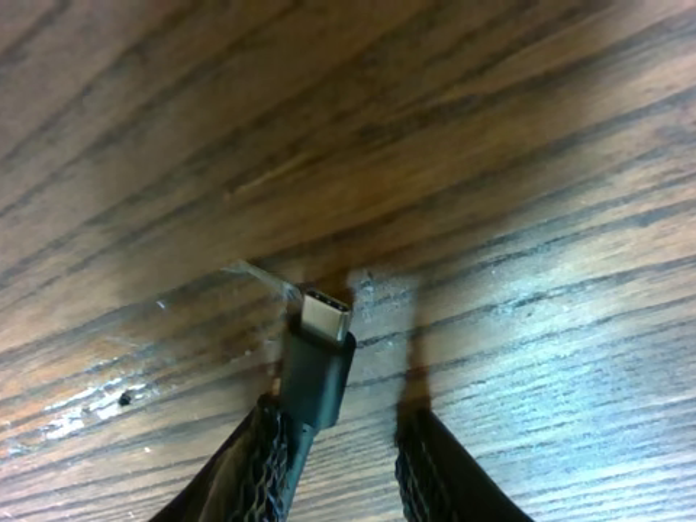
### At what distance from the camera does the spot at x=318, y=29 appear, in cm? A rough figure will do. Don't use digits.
six centimetres

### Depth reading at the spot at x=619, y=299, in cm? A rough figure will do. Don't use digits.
eight centimetres

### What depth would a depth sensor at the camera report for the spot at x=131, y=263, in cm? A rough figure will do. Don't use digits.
eight centimetres

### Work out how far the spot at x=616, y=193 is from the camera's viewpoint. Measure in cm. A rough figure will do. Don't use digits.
seven centimetres

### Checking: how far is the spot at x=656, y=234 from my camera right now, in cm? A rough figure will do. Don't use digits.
seven centimetres

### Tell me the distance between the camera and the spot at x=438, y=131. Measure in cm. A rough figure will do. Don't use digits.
seven centimetres

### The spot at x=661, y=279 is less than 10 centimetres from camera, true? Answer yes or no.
yes

